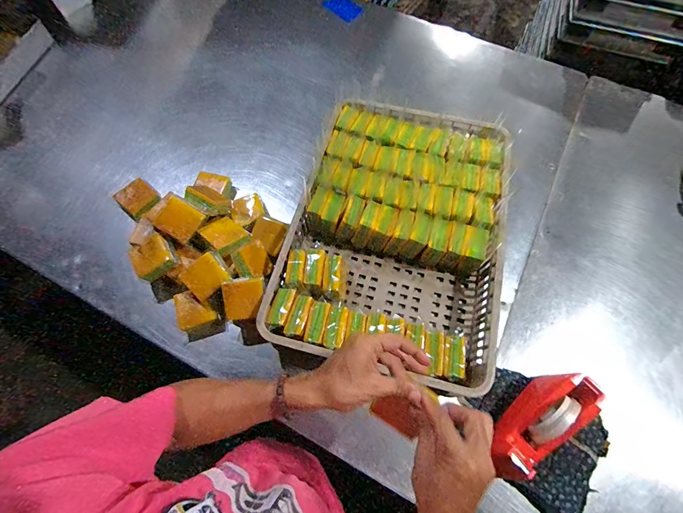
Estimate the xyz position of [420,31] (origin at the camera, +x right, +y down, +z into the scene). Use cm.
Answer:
(25.2, -71.2, 105.6)

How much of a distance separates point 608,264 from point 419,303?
0.452 m

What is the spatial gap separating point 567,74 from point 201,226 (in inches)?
43.40

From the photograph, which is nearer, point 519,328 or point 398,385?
point 398,385

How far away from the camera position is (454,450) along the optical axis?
32.9 centimetres

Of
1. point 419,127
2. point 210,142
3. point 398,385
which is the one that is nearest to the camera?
point 398,385

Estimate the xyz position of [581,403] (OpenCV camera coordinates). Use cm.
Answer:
(36.9, 22.5, 51.2)

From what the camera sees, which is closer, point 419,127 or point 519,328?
point 519,328

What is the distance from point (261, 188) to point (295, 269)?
27.8cm

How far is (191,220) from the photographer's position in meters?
0.656

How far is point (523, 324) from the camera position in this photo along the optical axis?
68.8cm

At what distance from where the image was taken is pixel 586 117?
92.7cm

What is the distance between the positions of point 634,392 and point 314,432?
602 mm

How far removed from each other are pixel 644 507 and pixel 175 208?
974 millimetres

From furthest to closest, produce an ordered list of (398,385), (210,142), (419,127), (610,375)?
1. (210,142)
2. (419,127)
3. (610,375)
4. (398,385)

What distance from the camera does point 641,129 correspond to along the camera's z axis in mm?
920

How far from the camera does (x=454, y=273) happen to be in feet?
2.316

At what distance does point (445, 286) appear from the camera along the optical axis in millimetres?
703

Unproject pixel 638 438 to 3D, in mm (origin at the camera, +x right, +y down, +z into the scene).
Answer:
(525, 322, 589)

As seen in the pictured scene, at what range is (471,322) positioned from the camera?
66.3 centimetres

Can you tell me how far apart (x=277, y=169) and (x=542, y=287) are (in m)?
0.663

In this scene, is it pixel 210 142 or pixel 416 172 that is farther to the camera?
pixel 210 142

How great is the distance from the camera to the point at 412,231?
0.665m
